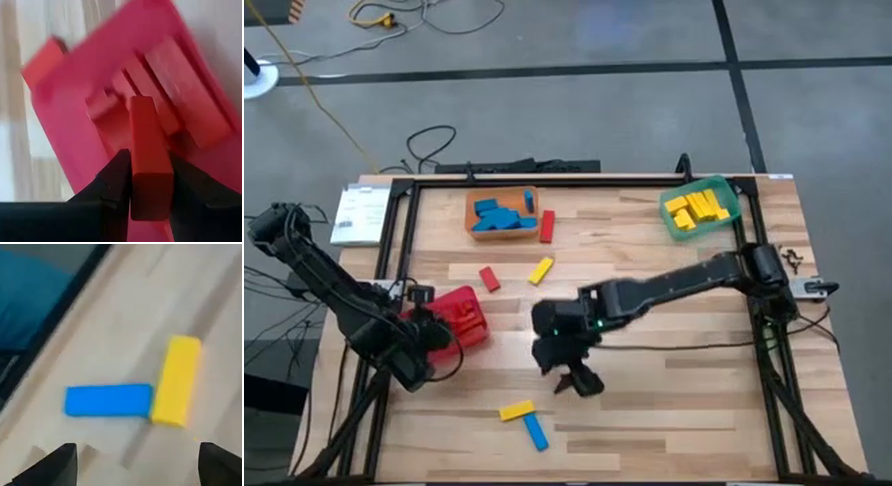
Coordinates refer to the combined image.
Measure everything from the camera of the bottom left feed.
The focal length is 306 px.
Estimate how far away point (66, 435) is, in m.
0.272
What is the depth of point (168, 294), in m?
0.291
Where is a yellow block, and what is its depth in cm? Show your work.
Location: (178, 379)
Edges: (157, 376), (194, 384)
Apparent size = √((194 − 157)² + (384 − 376)²) = 38 px
True size ≈ 3.0 cm
Depth = focal length × true size ÷ apparent size = 306 × 3.0 ÷ 38 = 24.2 cm
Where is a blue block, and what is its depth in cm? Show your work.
Location: (108, 401)
Edges: (65, 398), (152, 401)
Apparent size = √((152 − 65)² + (401 − 398)²) = 87 px
True size ≈ 7.5 cm
Depth = focal length × true size ÷ apparent size = 306 × 7.5 ÷ 87 = 26.4 cm
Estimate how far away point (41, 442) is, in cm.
27.7
